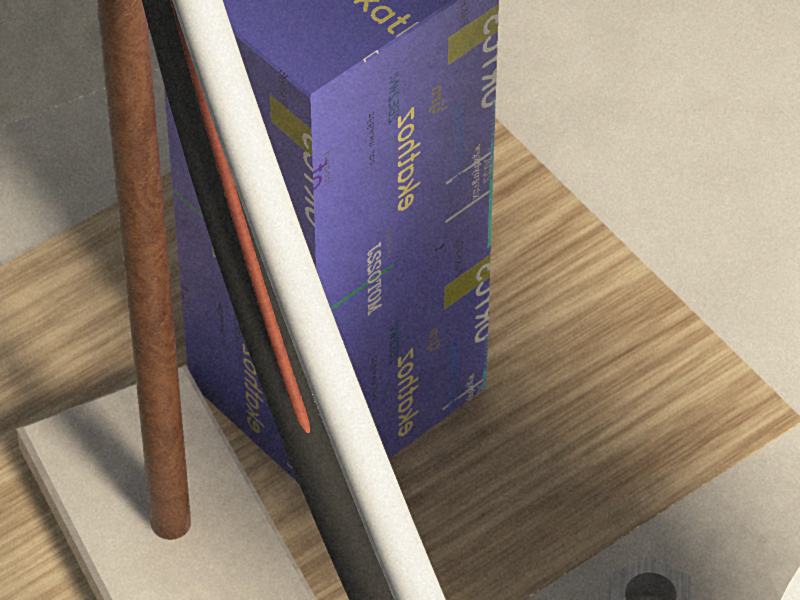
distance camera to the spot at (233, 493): 43.0 inches
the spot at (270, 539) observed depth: 42.6 inches
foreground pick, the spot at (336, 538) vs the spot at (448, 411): The spot at (336, 538)
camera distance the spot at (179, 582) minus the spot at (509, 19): -6.8 inches
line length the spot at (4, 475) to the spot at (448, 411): 5.9 inches
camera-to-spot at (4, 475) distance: 43.9 inches
